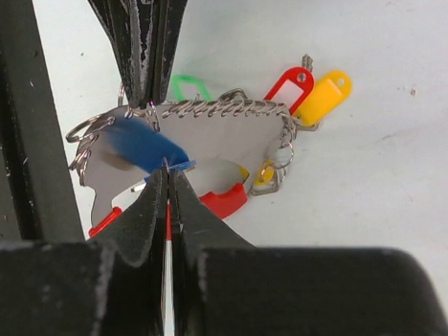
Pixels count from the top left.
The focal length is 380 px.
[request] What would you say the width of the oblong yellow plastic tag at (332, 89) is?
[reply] about 2.0 cm
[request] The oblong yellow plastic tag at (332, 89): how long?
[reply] about 4.6 cm
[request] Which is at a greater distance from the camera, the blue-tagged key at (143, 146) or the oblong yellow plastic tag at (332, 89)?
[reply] the oblong yellow plastic tag
